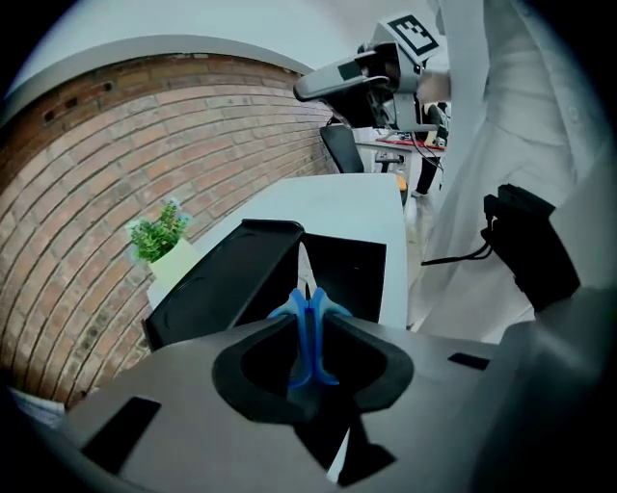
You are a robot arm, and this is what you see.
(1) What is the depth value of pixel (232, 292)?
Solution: 14.9 centimetres
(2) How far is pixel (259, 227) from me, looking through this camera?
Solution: 24.7 centimetres
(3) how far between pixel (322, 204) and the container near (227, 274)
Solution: 34.5 centimetres
